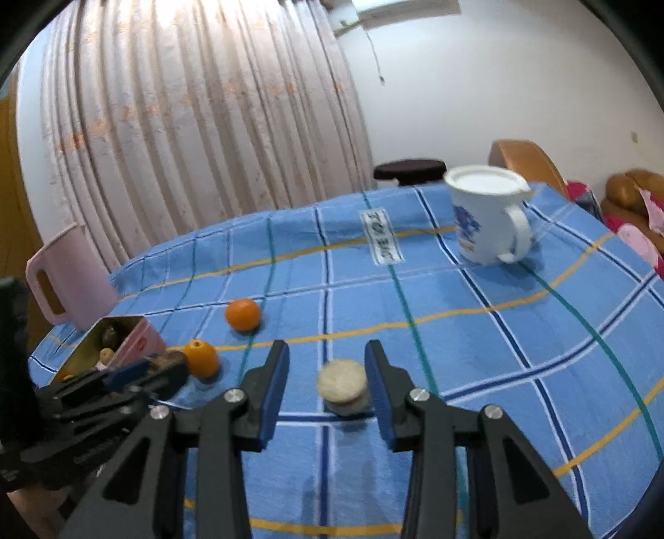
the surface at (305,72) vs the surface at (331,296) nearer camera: surface at (331,296)
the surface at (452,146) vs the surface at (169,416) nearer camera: surface at (169,416)
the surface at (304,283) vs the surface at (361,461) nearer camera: surface at (361,461)
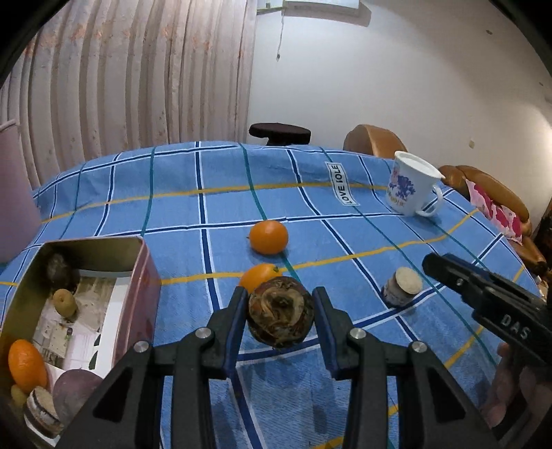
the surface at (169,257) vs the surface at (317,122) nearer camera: surface at (169,257)
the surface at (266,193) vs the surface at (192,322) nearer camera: surface at (192,322)
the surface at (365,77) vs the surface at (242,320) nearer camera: surface at (242,320)
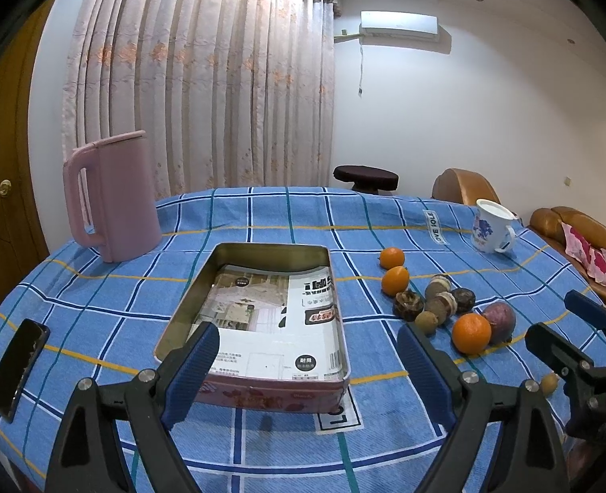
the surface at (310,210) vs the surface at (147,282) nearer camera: surface at (147,282)
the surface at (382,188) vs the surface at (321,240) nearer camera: surface at (321,240)
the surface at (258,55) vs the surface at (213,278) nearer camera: surface at (213,278)
